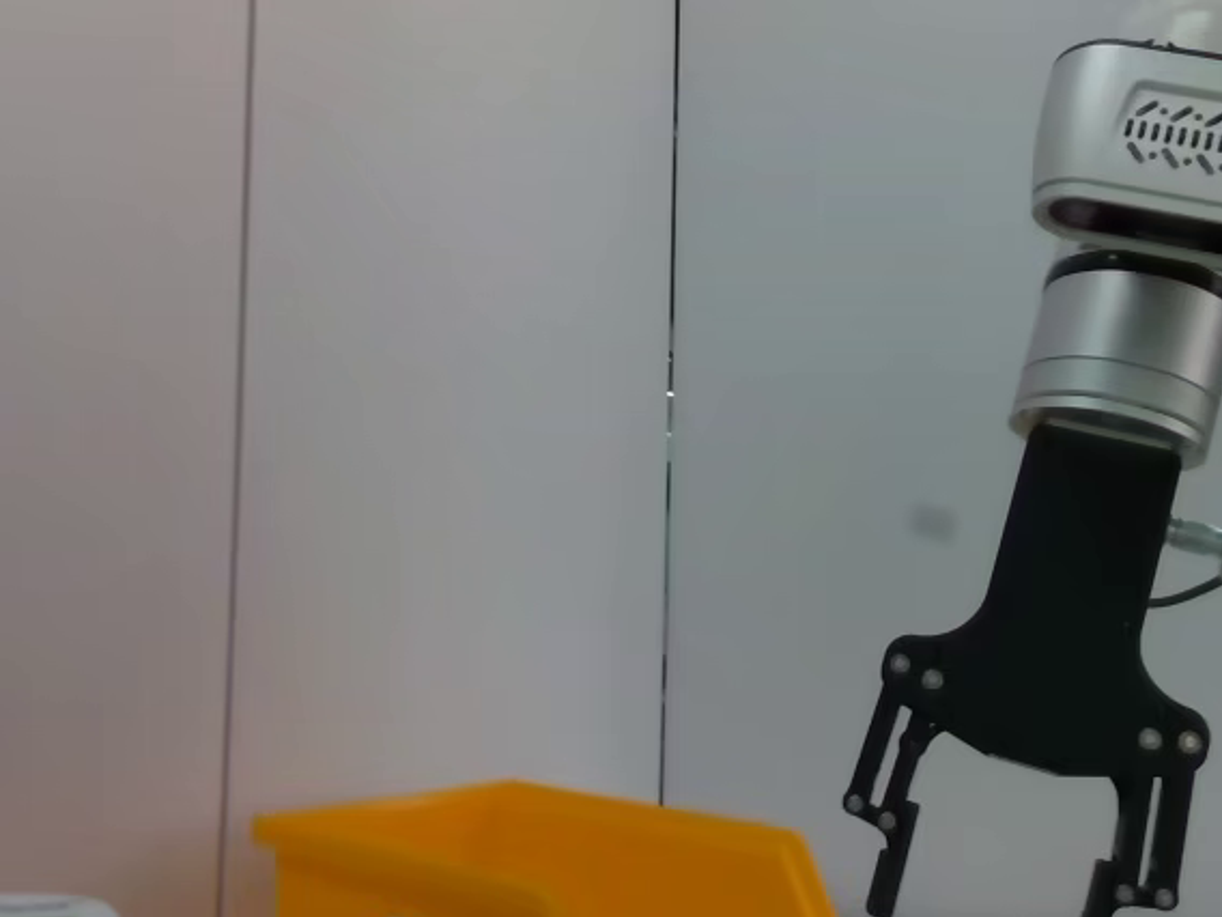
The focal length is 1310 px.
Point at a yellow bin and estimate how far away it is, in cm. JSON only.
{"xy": [586, 913], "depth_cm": 58.9}
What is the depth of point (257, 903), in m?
0.606
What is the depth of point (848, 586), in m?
0.882
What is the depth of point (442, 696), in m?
0.724
